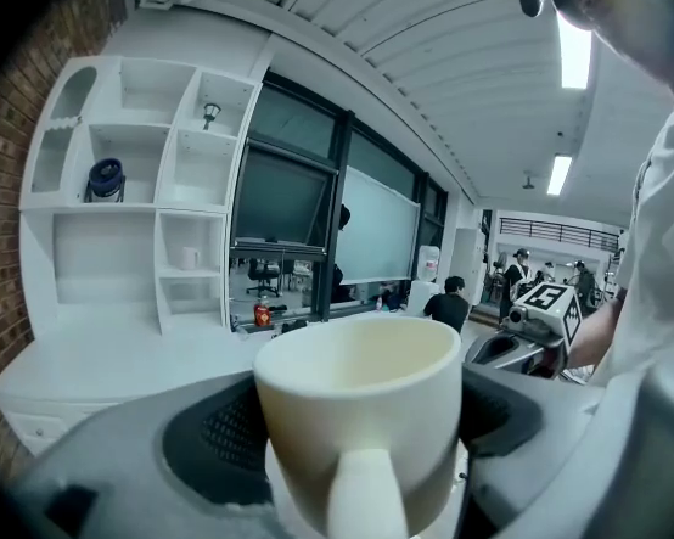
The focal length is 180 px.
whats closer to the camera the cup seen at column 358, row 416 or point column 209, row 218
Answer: the cup seen at column 358, row 416
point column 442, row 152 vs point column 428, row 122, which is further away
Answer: point column 442, row 152
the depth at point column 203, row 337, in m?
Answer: around 0.66 meters
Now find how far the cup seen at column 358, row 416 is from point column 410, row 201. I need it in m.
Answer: around 2.94 meters
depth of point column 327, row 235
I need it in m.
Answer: around 1.74 meters
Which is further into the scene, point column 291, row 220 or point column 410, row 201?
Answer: point column 410, row 201
